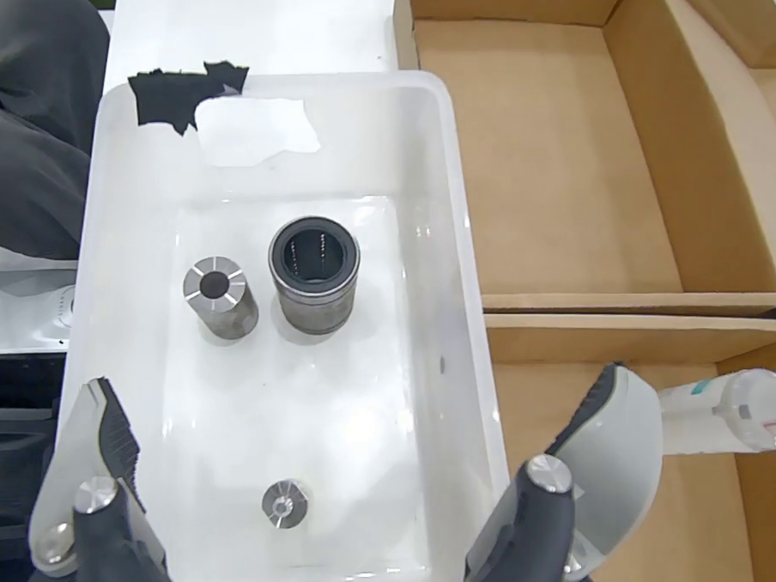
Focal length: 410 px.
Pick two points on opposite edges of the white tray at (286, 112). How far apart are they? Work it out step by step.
Real span ≈ 19.3 cm
Edge pixels: (67, 364), (485, 338)
Span in the image = √((485 − 67)² + (364 − 338)²) = 419 px
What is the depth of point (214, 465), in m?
0.270
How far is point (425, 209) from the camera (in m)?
0.267
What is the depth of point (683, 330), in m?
0.229
